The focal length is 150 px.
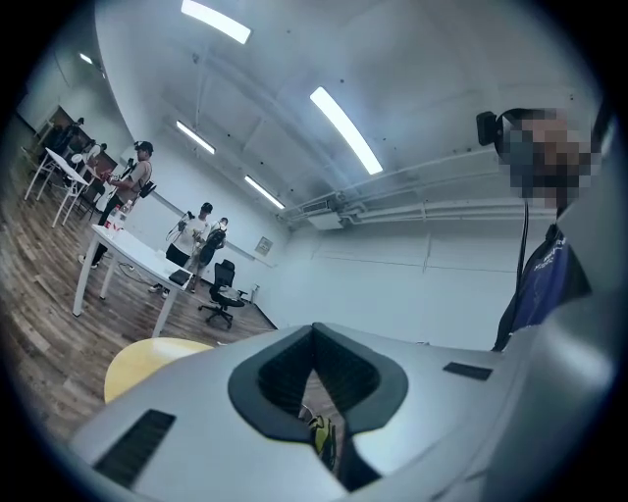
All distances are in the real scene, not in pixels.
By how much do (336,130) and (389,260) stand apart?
259.1 centimetres

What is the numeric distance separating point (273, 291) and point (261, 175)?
364.0 centimetres

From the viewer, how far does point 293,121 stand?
224.0cm

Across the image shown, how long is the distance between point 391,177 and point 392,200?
0.55 meters

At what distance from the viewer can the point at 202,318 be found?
2098 millimetres

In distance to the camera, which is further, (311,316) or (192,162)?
(192,162)

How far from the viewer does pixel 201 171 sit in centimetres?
392.0

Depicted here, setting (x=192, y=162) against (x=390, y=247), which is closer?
(x=390, y=247)

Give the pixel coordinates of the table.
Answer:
[148, 362]

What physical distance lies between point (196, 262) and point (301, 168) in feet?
11.34

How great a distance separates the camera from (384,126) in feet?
6.46

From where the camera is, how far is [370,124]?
2026 millimetres

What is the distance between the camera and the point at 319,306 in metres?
3.15

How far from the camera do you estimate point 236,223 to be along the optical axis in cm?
478.6

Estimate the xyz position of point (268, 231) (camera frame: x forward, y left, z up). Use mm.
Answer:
(5488, 1738, 592)

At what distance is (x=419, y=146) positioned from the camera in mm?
1968

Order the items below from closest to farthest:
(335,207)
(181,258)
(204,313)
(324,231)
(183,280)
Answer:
1. (183,280)
2. (181,258)
3. (204,313)
4. (335,207)
5. (324,231)

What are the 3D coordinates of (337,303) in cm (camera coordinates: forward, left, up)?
(287.9, -46.7, -114.2)
